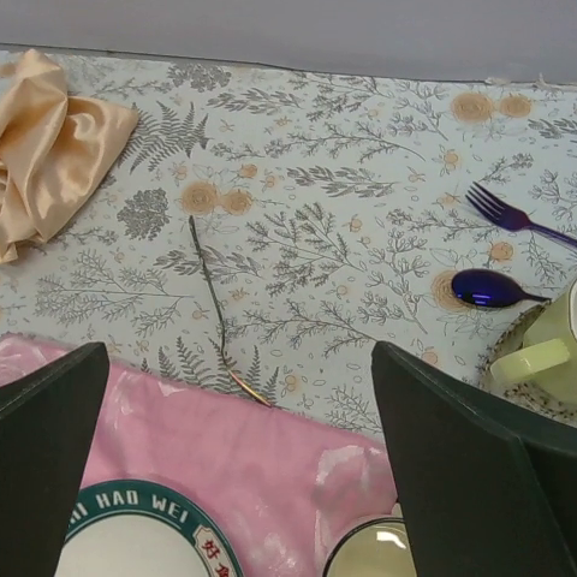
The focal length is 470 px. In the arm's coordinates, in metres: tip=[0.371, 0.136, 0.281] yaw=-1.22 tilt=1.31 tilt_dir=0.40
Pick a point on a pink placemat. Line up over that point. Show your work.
Pink placemat: pixel (285, 481)
Going straight down, the gripper lands at: (296, 447)
Gap right in the picture ≈ -0.010 m
Gap up in the picture ≈ -0.024 m
Picture right, in the arm's axes = (cos(yaw), sin(yaw)) = (cos(-1.22), sin(-1.22)) = (0.344, -0.939)
Picture up, in the arm's axes = (-sin(yaw), cos(yaw)) = (0.939, 0.344)
Move = gap right * picture right + gap up * picture up = -0.010 * (0.344, -0.939) + (-0.024) * (0.939, 0.344) = (-0.026, 0.001) m
Goal = tip + move = (0.371, 0.136) + (-0.026, 0.001) = (0.345, 0.137) m
Distance to move = sqrt((-0.026)^2 + 0.001^2) = 0.026 m
Lined up to begin with (within 0.02 m)? 0.026 >= 0.02, so no
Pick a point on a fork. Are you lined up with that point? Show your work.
Fork: pixel (507, 216)
Going straight down, the gripper lands at: (296, 447)
Gap right in the picture ≈ 0.200 m
Gap up in the picture ≈ 0.196 m
Picture right, in the arm's axes = (cos(yaw), sin(yaw)) = (cos(-1.22), sin(-1.22)) = (0.344, -0.939)
Picture up, in the arm's axes = (-sin(yaw), cos(yaw)) = (0.939, 0.344)
Move = gap right * picture right + gap up * picture up = 0.200 * (0.344, -0.939) + 0.196 * (0.939, 0.344) = (0.253, -0.120) m
Goal = tip + move = (0.371, 0.136) + (0.253, -0.120) = (0.624, 0.016) m
Distance to move = sqrt(0.253^2 + (-0.120)^2) = 0.280 m
Lined up (within 0.02 m)? 0.280 >= 0.02, so no
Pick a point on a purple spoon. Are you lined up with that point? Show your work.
Purple spoon: pixel (480, 287)
Going straight down, the gripper lands at: (296, 447)
Gap right in the picture ≈ 0.162 m
Gap up in the picture ≈ 0.128 m
Picture right, in the arm's axes = (cos(yaw), sin(yaw)) = (cos(-1.22), sin(-1.22)) = (0.344, -0.939)
Picture up, in the arm's axes = (-sin(yaw), cos(yaw)) = (0.939, 0.344)
Move = gap right * picture right + gap up * picture up = 0.162 * (0.344, -0.939) + 0.128 * (0.939, 0.344) = (0.176, -0.108) m
Goal = tip + move = (0.371, 0.136) + (0.176, -0.108) = (0.547, 0.028) m
Distance to move = sqrt(0.176^2 + (-0.108)^2) = 0.206 m
Lined up (within 0.02 m)? 0.206 >= 0.02, so no
